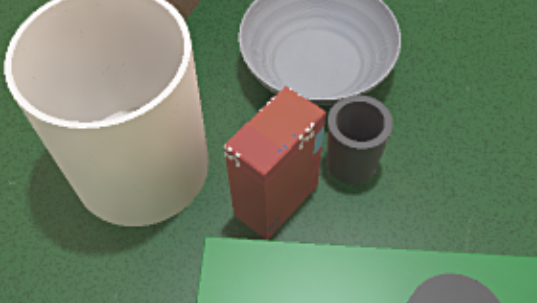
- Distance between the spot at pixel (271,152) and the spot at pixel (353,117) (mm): 78 millimetres
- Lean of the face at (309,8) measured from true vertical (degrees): 45 degrees
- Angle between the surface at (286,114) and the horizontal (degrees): 0 degrees
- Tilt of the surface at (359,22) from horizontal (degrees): 45 degrees
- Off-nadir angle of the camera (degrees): 32 degrees
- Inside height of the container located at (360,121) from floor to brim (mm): 37 millimetres
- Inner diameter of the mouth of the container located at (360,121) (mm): 25 millimetres
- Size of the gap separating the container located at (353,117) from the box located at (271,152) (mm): 9 millimetres
